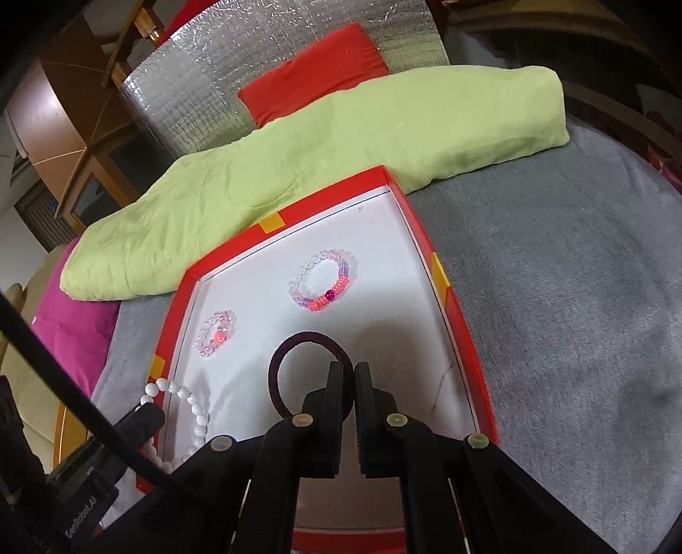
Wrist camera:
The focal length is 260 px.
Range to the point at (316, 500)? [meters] 0.111 m
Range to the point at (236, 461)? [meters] 0.063 m
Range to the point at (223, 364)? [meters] 0.197 m
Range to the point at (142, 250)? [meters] 0.287 m
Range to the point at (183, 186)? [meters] 0.347 m
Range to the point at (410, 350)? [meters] 0.142 m
